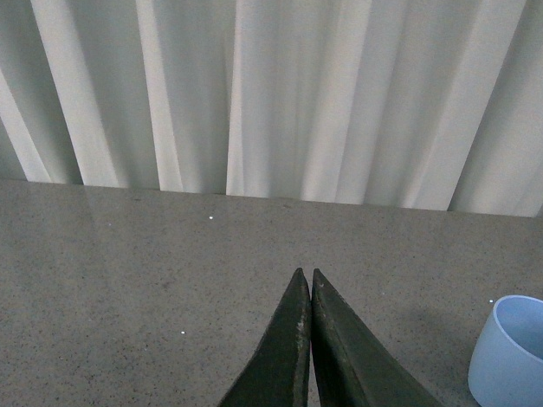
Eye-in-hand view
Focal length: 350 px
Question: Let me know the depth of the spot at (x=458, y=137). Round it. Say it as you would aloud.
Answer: Fifty-six centimetres

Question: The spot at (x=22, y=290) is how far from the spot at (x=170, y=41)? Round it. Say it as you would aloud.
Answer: Forty centimetres

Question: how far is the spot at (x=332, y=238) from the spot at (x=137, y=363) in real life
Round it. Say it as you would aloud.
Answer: Thirty-four centimetres

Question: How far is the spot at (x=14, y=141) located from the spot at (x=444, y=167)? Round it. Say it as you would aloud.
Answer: Seventy-nine centimetres

